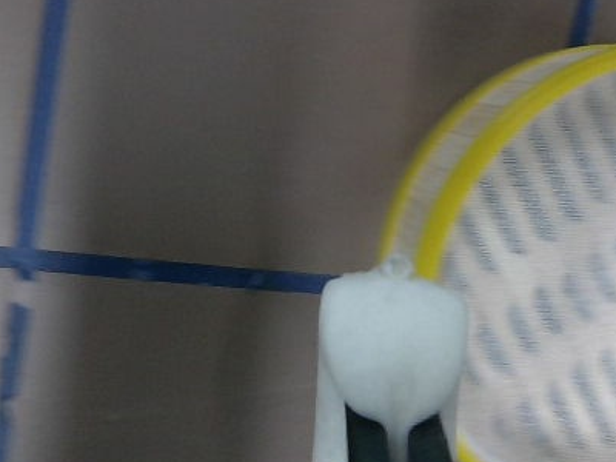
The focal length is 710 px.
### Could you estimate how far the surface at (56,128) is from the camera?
The surface at (56,128) sits about 32.0 cm away.

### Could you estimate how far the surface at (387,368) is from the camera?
The surface at (387,368) sits about 16.1 cm away.

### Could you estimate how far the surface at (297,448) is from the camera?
The surface at (297,448) sits about 37.2 cm away.

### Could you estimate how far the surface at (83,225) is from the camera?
The surface at (83,225) sits about 33.1 cm away.

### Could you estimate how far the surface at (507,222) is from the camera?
The surface at (507,222) sits about 33.2 cm away.

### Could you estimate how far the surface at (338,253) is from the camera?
The surface at (338,253) sits about 35.1 cm away.

